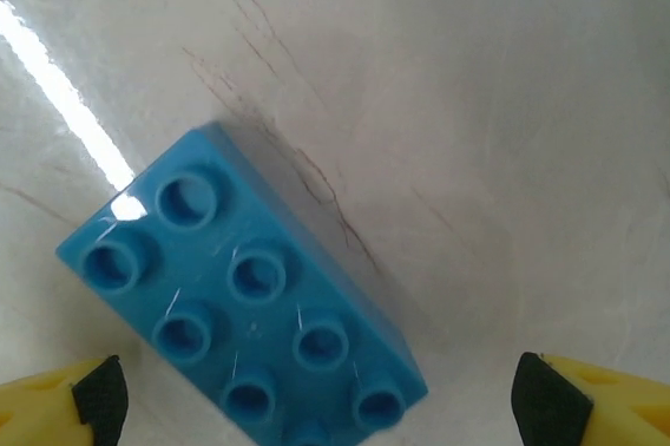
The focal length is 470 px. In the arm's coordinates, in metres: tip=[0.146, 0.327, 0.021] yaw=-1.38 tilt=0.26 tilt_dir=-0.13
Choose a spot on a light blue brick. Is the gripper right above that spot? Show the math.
Light blue brick: at (241, 360)
Going straight down, the gripper lands at: (319, 381)
Error right in the picture ~ -0.014 m
Error up in the picture ~ 0.011 m
Picture right, in the arm's axes = (cos(yaw), sin(yaw)) = (cos(-1.38), sin(-1.38)) = (0.190, -0.982)
Picture up, in the arm's axes = (-sin(yaw), cos(yaw)) = (0.982, 0.190)
Move = error right * picture right + error up * picture up = -0.014 * (0.190, -0.982) + 0.011 * (0.982, 0.190) = (0.008, 0.016) m
New position = tip + move = (0.146, 0.327) + (0.008, 0.016) = (0.154, 0.343) m
Length of the move = sqrt(0.008**2 + 0.016**2) = 0.018 m
Lined up (within 0.02 m)? 0.018 < 0.02, so yes
